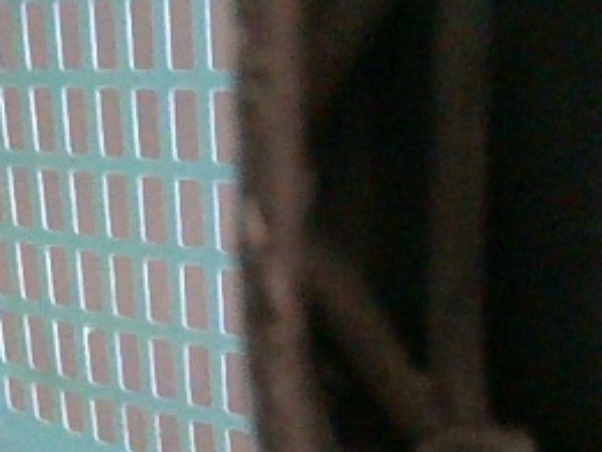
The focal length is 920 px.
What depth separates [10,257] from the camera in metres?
0.319

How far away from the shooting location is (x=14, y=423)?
0.334 m

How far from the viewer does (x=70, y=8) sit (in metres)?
0.279

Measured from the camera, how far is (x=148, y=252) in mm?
282

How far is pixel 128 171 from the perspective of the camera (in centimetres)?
28.0

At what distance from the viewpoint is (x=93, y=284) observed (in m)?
0.299

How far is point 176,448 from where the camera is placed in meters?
0.291

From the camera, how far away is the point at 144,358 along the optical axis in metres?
0.292
